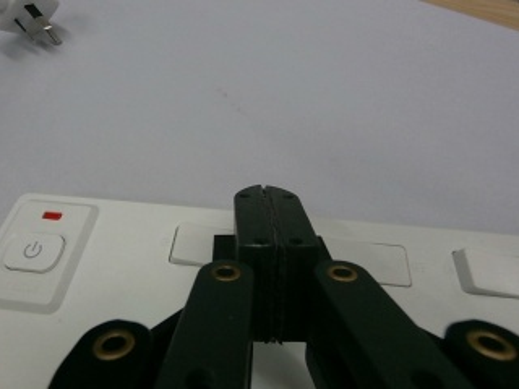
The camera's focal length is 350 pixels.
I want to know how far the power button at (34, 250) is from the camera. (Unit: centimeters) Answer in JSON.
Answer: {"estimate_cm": 11.2}
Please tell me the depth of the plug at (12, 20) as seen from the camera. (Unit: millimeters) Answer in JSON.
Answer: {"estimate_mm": 216}
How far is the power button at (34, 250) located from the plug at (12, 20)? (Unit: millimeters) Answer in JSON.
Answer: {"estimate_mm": 178}
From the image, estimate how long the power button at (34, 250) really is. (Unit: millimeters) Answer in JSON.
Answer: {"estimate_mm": 18}
